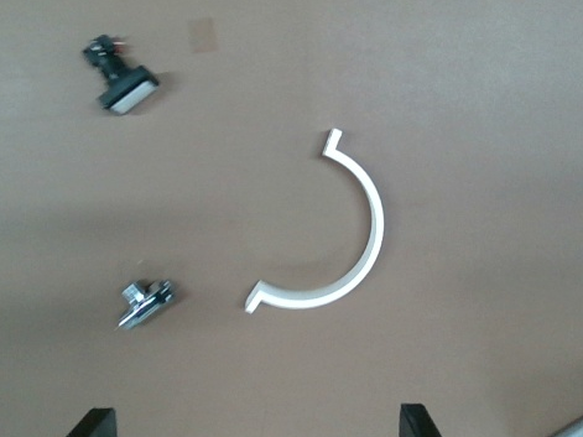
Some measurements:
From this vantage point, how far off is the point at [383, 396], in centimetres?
About 51.1 centimetres

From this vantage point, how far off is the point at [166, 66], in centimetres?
About 44.1 centimetres

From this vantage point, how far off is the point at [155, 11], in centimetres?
About 43.2 centimetres

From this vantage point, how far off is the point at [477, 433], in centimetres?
About 52.5 centimetres

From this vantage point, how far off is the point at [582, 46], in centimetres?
About 45.7 centimetres

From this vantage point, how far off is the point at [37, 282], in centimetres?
About 46.9 centimetres

